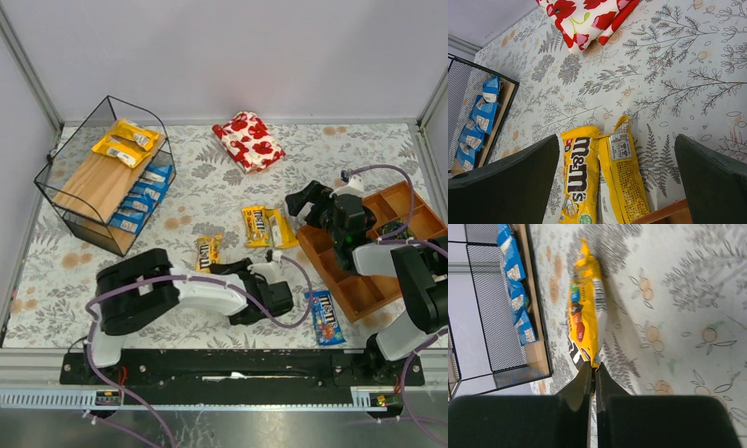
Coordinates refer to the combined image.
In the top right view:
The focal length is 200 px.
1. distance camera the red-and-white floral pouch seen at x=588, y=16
28.6 centimetres.
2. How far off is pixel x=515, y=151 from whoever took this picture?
40.3 centimetres.
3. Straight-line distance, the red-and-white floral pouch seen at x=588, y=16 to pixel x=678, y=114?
18.7 centimetres.
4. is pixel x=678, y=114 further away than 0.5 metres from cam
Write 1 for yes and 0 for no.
0
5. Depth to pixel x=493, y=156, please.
45.7 centimetres.
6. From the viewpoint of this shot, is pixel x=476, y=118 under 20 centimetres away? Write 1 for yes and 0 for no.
0
